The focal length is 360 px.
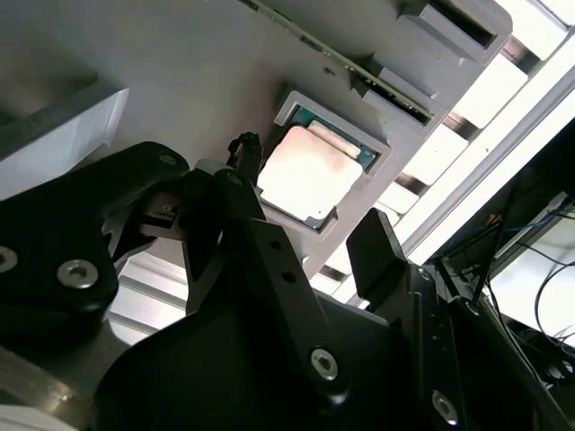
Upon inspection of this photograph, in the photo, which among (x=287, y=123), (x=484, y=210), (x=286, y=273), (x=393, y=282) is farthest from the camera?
(x=484, y=210)

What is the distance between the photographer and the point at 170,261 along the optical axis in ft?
0.752

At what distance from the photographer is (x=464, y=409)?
7.1 cm

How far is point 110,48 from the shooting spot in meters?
0.161

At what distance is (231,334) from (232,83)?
0.132 meters

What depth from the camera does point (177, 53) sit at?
0.533 ft

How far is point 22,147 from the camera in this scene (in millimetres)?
108

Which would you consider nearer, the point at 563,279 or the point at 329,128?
the point at 329,128

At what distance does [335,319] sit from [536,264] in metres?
1.354

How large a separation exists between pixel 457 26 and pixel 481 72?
0.038 metres

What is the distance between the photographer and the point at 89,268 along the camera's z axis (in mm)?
66

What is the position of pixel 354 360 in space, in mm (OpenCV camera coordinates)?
(15, 32, 76)

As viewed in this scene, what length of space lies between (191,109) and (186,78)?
1.5 cm

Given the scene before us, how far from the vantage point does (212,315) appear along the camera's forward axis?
0.073 meters

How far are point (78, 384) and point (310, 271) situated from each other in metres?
0.182

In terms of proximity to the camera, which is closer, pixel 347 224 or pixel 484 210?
pixel 347 224

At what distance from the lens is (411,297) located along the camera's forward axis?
10.3 cm

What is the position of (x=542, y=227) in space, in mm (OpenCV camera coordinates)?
(784, 46, 1078)

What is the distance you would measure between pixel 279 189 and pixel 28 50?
5.26 inches

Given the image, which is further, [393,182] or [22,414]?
[393,182]

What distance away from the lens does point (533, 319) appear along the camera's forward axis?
51.62 inches

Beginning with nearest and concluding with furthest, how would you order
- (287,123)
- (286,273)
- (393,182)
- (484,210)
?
(286,273) < (287,123) < (393,182) < (484,210)

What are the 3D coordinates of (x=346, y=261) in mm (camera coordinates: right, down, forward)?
(40, 33, 236)
